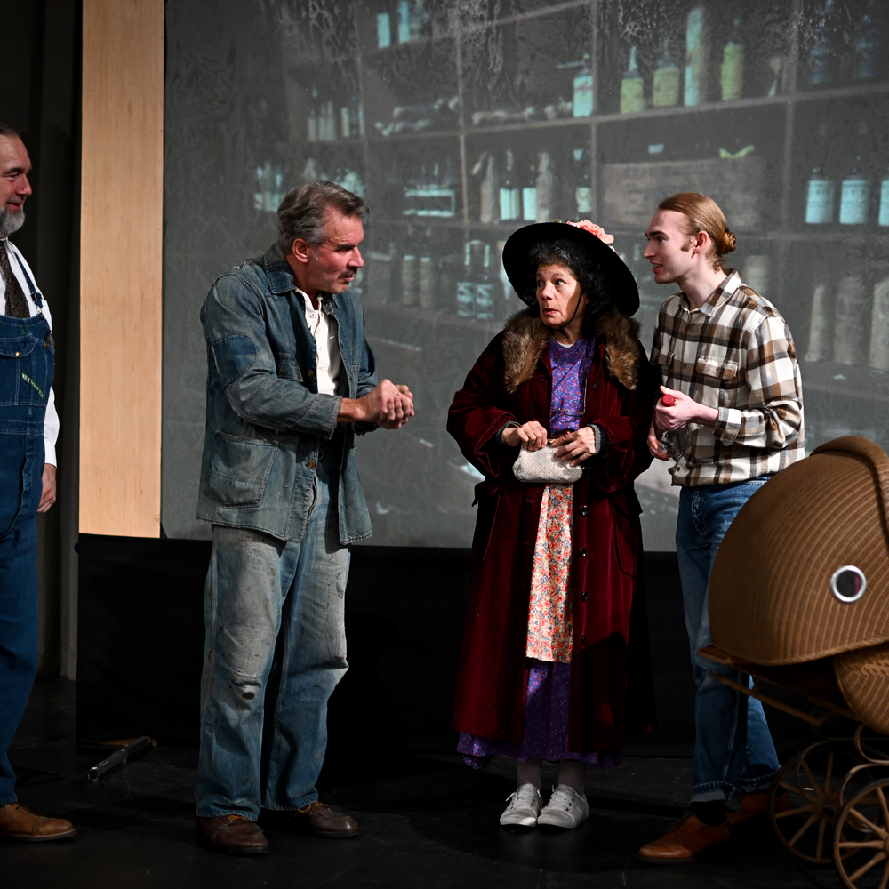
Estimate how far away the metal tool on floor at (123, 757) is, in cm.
369.7
